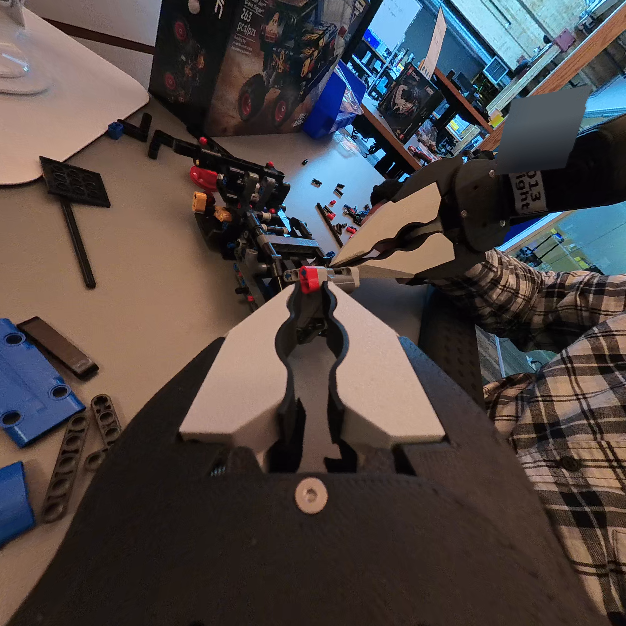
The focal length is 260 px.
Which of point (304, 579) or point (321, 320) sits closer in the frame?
point (304, 579)

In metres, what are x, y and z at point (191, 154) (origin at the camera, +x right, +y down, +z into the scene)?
(-0.092, -0.119, 0.198)

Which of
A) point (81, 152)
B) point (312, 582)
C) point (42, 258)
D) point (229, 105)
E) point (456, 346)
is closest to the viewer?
point (312, 582)

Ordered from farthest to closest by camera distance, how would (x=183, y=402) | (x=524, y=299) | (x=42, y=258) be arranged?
(x=524, y=299) → (x=42, y=258) → (x=183, y=402)

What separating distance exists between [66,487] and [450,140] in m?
5.951

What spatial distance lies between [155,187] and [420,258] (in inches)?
8.97

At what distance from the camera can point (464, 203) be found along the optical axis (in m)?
0.205

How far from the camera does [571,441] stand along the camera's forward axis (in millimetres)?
230

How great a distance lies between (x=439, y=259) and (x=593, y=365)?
0.217 metres

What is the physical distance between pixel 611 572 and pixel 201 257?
0.369 meters

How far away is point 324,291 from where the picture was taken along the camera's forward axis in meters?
0.124

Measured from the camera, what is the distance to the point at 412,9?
4.008 m

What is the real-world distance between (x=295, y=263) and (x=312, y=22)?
325mm

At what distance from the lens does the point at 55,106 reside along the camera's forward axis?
0.677 feet

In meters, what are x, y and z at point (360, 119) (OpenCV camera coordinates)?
(0.278, -1.139, 1.549)

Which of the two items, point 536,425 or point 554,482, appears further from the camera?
point 536,425

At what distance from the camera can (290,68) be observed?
0.334 meters

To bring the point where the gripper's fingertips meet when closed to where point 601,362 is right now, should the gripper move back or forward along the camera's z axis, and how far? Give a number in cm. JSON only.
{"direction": "forward", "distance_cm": 11.3}

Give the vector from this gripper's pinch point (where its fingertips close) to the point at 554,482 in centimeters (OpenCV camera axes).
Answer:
(20.2, 15.7, 6.9)

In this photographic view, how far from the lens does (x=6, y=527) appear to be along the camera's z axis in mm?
91

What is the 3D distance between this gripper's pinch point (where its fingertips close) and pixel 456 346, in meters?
0.278

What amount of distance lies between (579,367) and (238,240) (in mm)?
362

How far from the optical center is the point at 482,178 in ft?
0.678

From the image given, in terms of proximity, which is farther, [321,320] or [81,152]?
[81,152]

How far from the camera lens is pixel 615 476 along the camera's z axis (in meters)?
0.200

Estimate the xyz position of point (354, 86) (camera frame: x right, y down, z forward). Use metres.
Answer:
(0.094, -0.514, 0.595)

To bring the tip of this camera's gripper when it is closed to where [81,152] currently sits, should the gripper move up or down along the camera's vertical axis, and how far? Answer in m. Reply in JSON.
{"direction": "up", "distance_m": 0.107}
